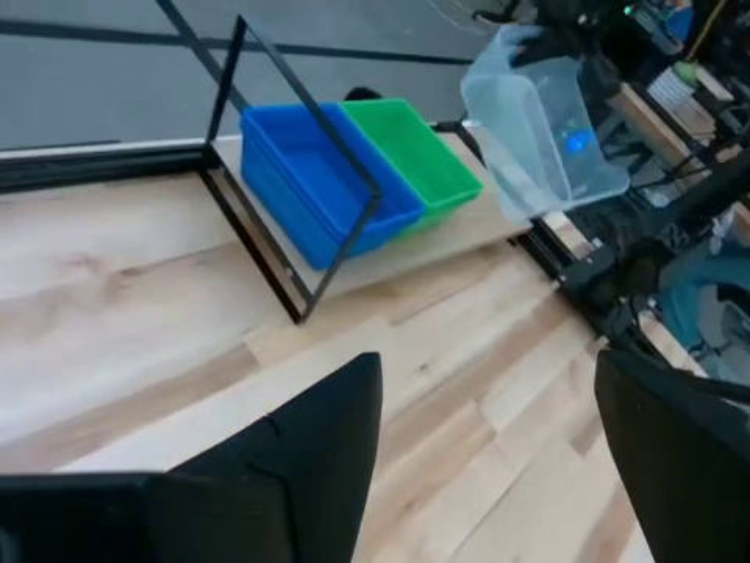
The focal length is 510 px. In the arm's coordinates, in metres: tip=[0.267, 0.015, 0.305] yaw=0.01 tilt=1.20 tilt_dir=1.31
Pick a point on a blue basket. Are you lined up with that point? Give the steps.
Blue basket: pixel (269, 125)
Where the gripper would land if lowered straight down: below the image
Gap right in the image ≈ -0.061 m
Gap up in the image ≈ 0.369 m
Image right, in the arm's axes = (cos(yaw), sin(yaw)) = (cos(0.01), sin(0.01)) = (1.000, 0.010)
Image up, in the arm's axes = (-sin(yaw), cos(yaw)) = (-0.010, 1.000)
Move = gap right * image right + gap up * image up = -0.061 * (1.000, 0.010) + 0.369 * (-0.010, 1.000) = (-0.065, 0.368) m
Target = tip + move = (0.267, 0.015) + (-0.065, 0.368) = (0.202, 0.383) m
Length of the move = sqrt((-0.065)^2 + 0.368^2) = 0.374 m
Lined up (within 0.02 m)? 0.374 >= 0.02, so no
